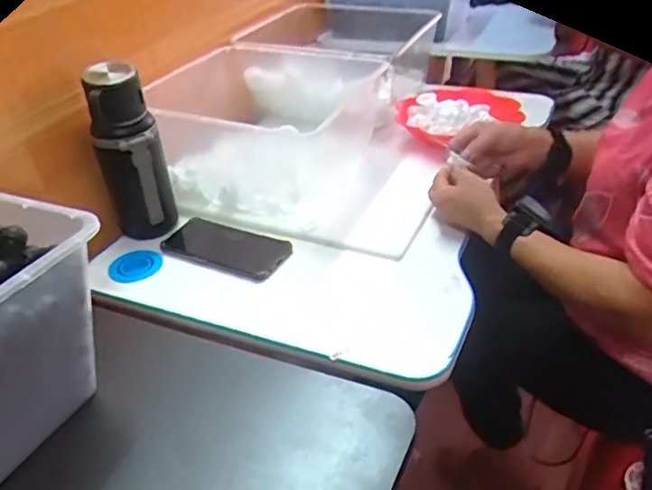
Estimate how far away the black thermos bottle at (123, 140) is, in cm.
76.2
